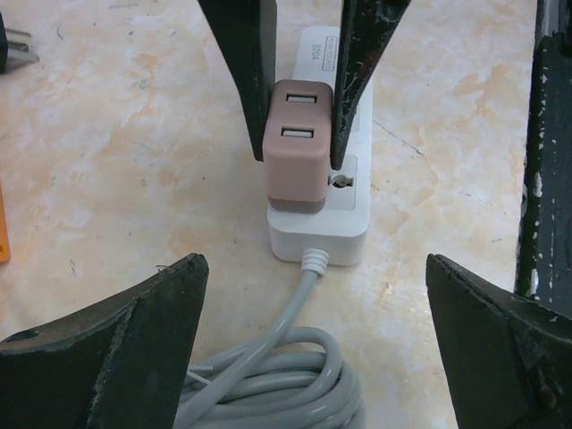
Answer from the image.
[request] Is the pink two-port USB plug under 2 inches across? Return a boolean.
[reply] True
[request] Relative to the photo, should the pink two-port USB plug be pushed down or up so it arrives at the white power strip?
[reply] Down
